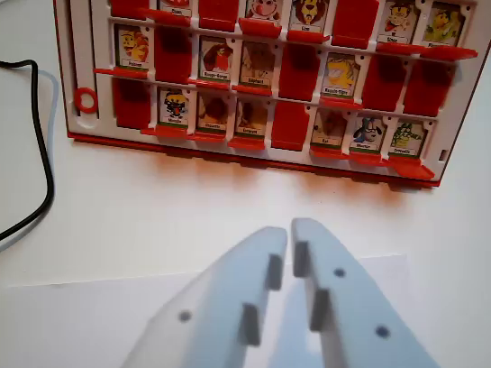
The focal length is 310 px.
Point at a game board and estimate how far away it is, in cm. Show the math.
Pixel: (82, 72)
Edges: (63, 89), (475, 89)
Span in pixels = 475 - 63 = 412 px
Physical span ≈ 30.8 cm
Distance = focal length × physical span / span in pixels = 310 × 30.8 / 412 = 23.2 cm
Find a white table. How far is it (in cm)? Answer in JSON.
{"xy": [477, 253], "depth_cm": 24.0}
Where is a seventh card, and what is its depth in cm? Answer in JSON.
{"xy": [368, 133], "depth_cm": 24.5}
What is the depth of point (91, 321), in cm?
21.3
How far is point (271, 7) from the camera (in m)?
0.212
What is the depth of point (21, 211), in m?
0.244
